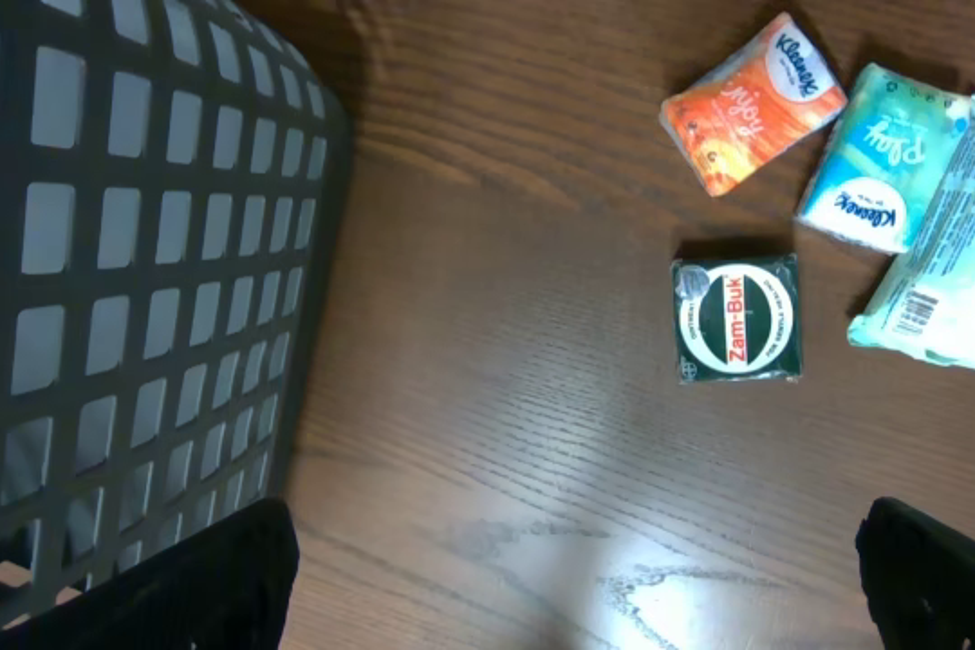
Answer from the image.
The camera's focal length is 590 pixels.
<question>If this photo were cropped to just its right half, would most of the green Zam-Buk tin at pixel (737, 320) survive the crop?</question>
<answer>Yes.</answer>
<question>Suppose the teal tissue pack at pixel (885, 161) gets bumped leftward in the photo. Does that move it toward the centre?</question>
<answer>Yes.</answer>
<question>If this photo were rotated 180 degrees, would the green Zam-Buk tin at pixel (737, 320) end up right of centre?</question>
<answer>No.</answer>
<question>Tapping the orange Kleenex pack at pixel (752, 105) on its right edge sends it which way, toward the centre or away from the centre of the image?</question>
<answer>Toward the centre.</answer>
